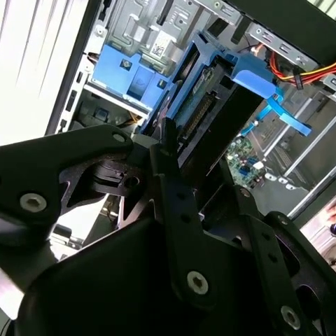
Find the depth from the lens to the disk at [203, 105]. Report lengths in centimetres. 13.1 centimetres
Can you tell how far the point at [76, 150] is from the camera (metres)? 0.092 metres
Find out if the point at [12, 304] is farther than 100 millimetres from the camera no
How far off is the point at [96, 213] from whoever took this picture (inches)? 15.9 inches
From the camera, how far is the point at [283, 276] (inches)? 3.2 inches
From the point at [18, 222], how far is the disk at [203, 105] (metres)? 0.095 metres
